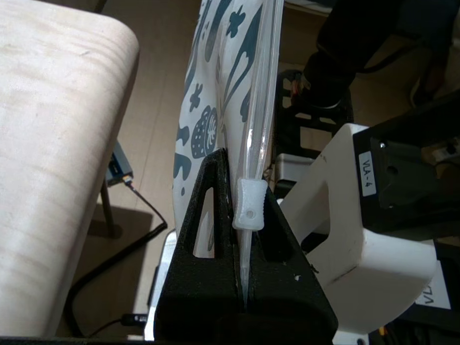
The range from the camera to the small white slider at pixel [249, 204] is 9.1 centimetres.
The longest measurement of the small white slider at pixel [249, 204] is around 1.5 centimetres.
